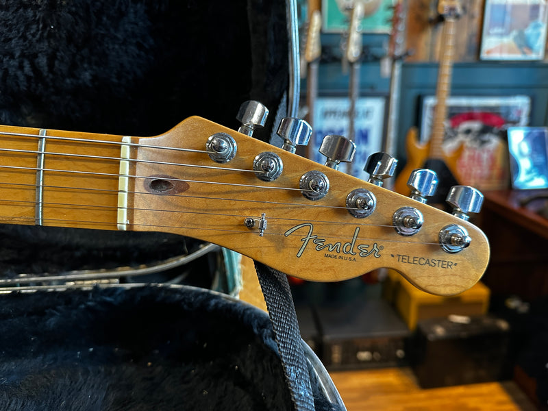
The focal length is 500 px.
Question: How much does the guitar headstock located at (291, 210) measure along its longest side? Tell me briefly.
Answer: Roughly 6.7 in.

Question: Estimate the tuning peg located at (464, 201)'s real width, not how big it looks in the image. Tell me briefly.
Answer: Something like 0.6 in.

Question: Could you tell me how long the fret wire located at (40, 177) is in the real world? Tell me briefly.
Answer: It's 1.7 in long.

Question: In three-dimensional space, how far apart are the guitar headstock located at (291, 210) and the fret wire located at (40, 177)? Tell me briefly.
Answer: It comes to 4.6 in.

